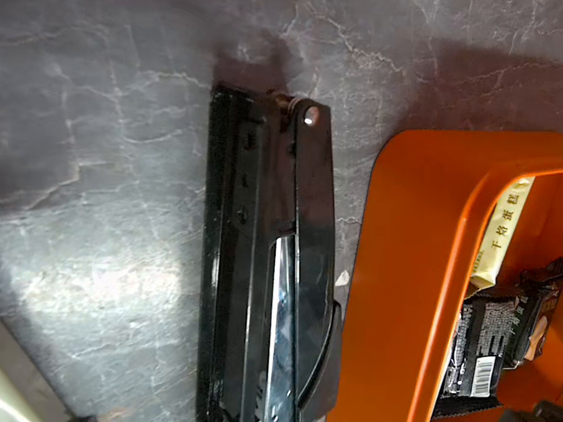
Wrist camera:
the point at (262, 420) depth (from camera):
18.4 cm.
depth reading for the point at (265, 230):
14.3 cm.
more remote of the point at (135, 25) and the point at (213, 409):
The point at (213, 409).
